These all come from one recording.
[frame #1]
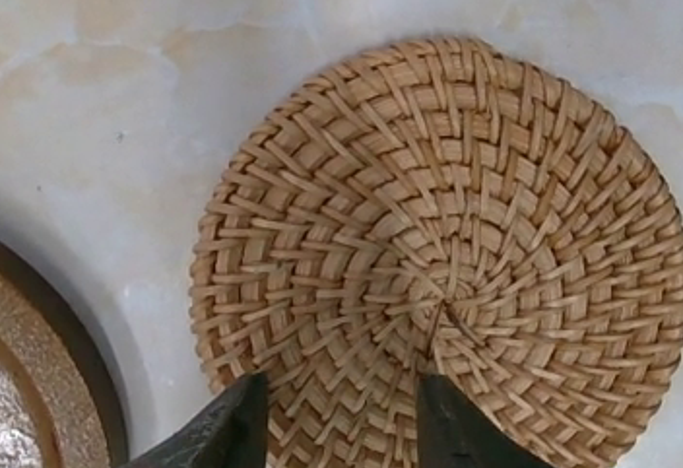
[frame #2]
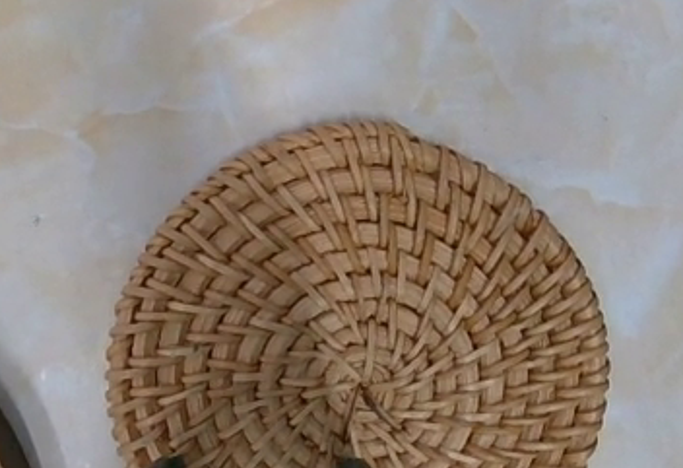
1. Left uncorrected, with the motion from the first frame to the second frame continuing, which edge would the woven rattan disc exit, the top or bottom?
bottom
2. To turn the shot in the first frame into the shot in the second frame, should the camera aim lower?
no
